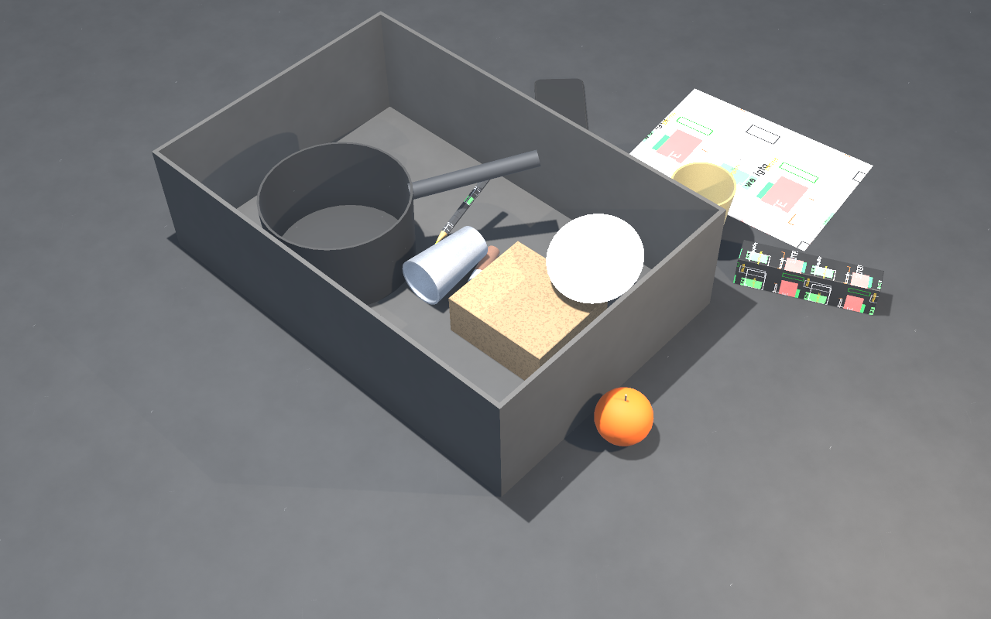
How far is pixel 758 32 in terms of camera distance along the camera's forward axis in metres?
1.98

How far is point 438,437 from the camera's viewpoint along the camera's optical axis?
1.44 meters

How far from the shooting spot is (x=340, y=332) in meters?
1.47

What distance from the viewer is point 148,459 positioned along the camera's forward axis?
1457mm

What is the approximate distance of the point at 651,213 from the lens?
5.158ft

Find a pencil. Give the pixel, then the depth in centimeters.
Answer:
[461,210], 162.2 centimeters

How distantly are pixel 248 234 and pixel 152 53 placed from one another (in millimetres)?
624

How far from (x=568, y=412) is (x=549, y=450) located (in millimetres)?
55

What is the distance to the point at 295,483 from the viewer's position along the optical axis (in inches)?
56.38

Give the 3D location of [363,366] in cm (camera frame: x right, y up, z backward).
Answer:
(-15.8, -6.8, -147.9)

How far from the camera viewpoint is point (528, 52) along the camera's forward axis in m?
1.96

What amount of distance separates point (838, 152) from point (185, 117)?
0.97 m

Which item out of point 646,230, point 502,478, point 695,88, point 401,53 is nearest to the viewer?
point 502,478

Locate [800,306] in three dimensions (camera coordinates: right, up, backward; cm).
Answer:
(39.6, 0.5, -160.0)

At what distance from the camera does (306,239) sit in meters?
1.68

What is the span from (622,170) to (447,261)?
250mm

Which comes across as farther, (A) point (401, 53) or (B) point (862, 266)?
(A) point (401, 53)

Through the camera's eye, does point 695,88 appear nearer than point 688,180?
No
